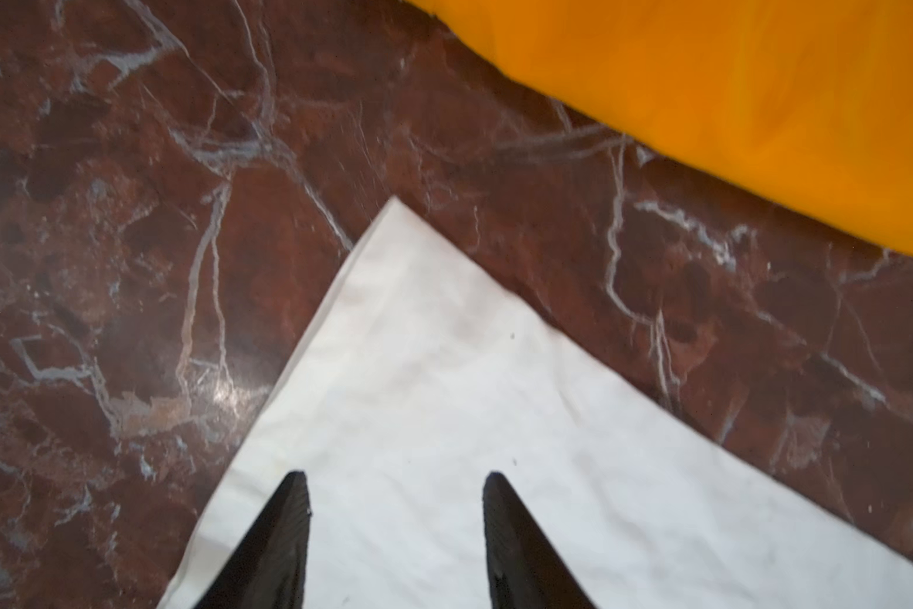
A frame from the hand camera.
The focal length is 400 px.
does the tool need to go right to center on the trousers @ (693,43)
Yes.
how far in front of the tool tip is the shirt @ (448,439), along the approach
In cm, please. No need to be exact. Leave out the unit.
7
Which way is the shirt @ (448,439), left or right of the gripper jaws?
right
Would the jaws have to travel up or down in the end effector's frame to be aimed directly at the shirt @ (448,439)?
down
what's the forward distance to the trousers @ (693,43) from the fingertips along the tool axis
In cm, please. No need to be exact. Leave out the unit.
8
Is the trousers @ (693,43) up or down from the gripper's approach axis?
up
